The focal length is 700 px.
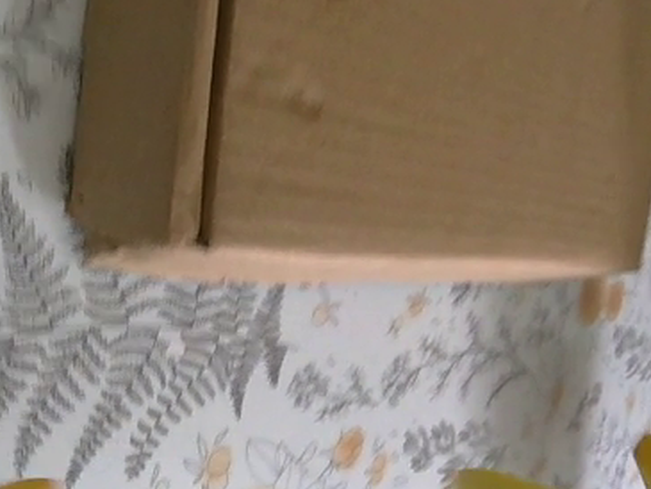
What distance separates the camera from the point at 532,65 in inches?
9.64

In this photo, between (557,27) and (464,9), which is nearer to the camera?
(464,9)

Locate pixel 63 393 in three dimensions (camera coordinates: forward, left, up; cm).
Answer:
(19.2, 7.5, -4.3)

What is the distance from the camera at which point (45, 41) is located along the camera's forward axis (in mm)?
174

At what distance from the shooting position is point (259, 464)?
0.842ft

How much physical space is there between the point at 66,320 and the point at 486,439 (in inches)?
10.52

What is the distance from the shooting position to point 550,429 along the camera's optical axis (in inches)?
17.59

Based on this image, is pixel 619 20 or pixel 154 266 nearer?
pixel 154 266

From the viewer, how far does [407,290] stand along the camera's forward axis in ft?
1.02

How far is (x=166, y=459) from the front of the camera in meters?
0.22

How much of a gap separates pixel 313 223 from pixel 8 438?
10.2cm

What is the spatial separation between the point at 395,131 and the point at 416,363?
15.8 cm

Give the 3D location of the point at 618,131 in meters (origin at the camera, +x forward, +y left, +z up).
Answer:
(0.307, -0.122, 0.047)

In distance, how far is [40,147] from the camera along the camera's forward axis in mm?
177

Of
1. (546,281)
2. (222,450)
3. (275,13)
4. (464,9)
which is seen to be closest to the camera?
(275,13)

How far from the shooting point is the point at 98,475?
0.20m

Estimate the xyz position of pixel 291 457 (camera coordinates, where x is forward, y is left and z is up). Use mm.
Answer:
(270, 14, -83)

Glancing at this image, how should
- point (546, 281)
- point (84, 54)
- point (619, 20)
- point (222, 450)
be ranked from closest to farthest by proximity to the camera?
point (84, 54)
point (222, 450)
point (619, 20)
point (546, 281)

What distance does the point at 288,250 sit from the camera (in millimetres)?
170

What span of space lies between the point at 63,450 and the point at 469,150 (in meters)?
0.15

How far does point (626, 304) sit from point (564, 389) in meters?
0.10

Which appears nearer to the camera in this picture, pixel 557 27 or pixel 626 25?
pixel 557 27

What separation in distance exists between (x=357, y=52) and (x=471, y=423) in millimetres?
249
